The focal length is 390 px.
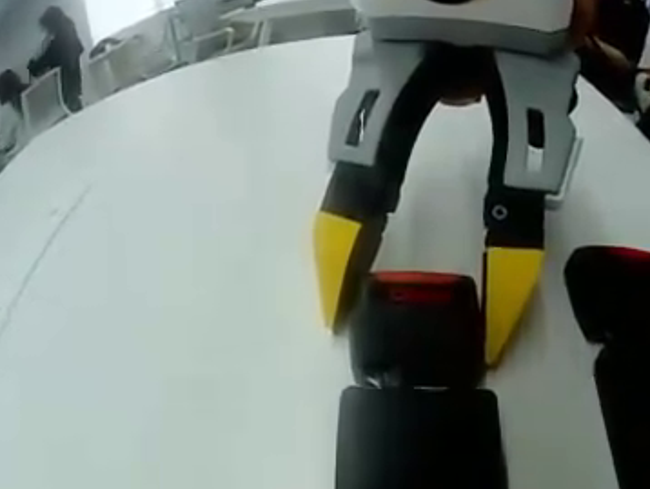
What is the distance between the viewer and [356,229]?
0.16m

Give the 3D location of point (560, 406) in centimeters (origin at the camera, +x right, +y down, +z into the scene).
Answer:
(9.4, 6.2, 12.4)

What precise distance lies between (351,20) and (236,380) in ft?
8.27

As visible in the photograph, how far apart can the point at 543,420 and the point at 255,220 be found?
19.7 cm

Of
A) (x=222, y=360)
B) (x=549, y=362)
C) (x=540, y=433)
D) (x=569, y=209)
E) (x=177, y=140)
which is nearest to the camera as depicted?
(x=540, y=433)

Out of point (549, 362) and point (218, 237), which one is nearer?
point (549, 362)

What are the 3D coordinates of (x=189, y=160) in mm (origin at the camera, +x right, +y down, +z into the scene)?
(-125, -81, 335)

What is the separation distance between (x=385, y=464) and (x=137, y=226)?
256 millimetres

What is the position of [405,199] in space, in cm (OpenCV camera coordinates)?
(4.9, -2.9, 23.5)

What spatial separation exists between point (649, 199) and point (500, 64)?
19.3 cm

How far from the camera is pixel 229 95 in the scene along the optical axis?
460mm

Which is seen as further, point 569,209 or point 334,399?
point 569,209

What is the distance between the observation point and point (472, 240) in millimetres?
200

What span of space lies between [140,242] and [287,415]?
179 mm

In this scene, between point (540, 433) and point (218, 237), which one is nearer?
point (540, 433)

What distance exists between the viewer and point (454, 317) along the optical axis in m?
0.14

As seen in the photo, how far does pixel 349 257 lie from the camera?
6.26 inches

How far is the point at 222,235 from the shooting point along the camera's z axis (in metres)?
0.24

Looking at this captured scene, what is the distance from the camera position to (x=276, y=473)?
127mm

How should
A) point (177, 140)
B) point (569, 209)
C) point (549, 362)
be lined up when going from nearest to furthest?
point (549, 362) < point (569, 209) < point (177, 140)

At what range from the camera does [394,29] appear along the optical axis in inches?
5.56

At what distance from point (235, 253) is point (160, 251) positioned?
6.0 cm

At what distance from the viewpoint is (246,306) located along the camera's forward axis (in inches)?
7.56
